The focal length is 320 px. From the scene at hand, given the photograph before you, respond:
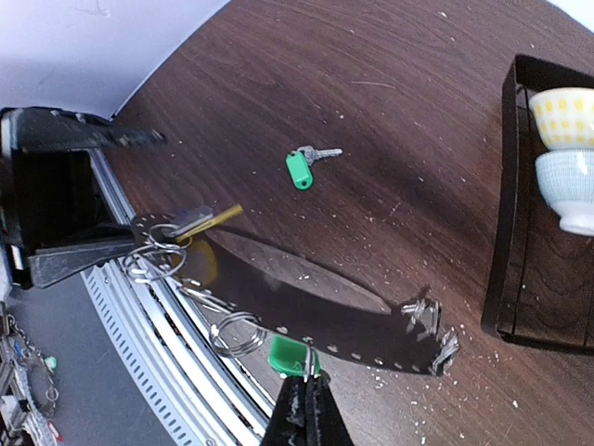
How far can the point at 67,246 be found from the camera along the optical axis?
0.125 metres

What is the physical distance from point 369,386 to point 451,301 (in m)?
0.119

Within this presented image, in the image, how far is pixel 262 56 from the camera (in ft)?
1.408

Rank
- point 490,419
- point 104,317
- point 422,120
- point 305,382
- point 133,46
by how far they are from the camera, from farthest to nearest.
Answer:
point 133,46 > point 104,317 > point 422,120 > point 490,419 > point 305,382

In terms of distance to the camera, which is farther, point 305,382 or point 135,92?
point 135,92

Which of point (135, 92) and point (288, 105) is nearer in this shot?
point (288, 105)

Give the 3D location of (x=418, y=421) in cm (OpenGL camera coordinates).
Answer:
(11.9, -20.4, -26.1)

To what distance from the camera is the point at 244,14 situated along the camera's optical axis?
47.1 centimetres

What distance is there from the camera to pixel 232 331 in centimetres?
34.2

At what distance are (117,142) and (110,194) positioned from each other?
0.399 m

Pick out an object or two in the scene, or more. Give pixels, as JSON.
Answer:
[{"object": "green tag", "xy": [290, 356]}]

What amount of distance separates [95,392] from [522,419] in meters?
0.579

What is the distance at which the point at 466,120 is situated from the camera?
12.60 inches

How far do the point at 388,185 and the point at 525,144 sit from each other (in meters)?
0.169

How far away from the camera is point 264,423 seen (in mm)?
303

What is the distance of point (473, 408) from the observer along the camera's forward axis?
0.248 meters

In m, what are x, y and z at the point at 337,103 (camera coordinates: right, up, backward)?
(0.045, 0.145, -0.371)

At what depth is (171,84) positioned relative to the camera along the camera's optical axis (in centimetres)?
47.5
